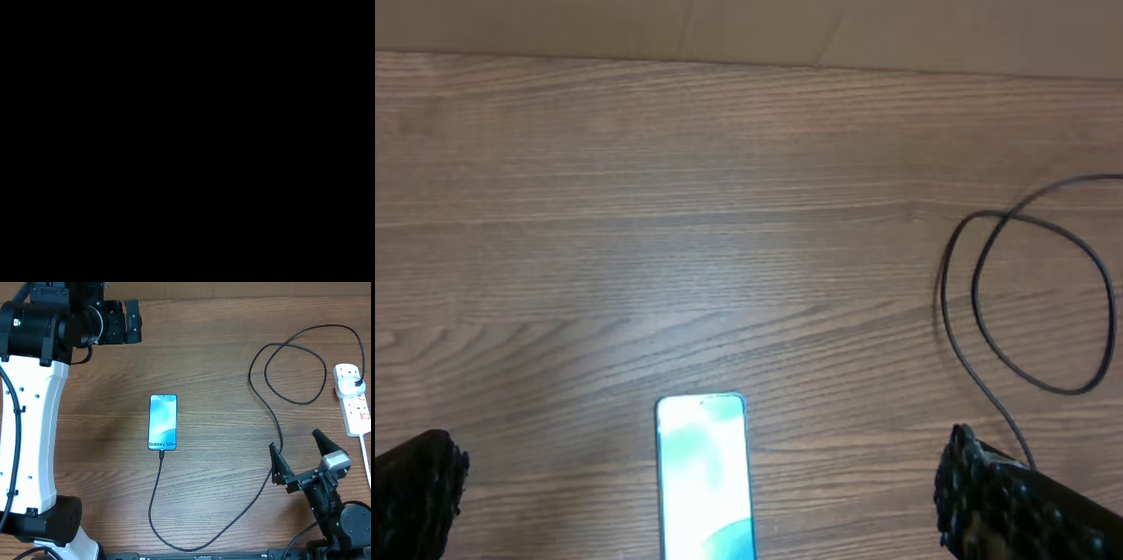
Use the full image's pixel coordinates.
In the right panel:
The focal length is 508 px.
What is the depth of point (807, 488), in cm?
44.1
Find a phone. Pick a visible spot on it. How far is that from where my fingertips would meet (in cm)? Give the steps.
Where the fingertips would meet: pixel (701, 460), depth ~ 9.5 cm
Phone: pixel (706, 482), depth ~ 41.9 cm
Forward = object depth - fingertip depth = 41.9 - 9.5 = 32.4 cm
Right of the fingertips ~ 0.1 cm
Down from the fingertips ~ 13.4 cm
Straight-line distance = sqrt(forward**2 + right**2 + down**2) = sqrt(32.4**2 + 0.1**2 + 13.4**2) = 35.1 cm
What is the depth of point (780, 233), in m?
0.491
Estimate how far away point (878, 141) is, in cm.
53.8
